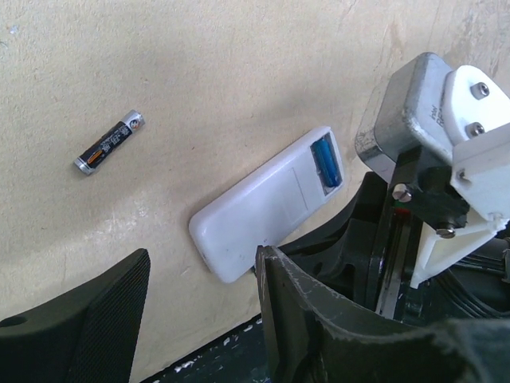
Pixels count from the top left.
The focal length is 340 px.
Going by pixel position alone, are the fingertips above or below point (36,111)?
Below
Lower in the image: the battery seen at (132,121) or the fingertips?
The fingertips
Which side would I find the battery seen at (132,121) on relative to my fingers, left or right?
Left
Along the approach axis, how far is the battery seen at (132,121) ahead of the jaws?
2.7 in
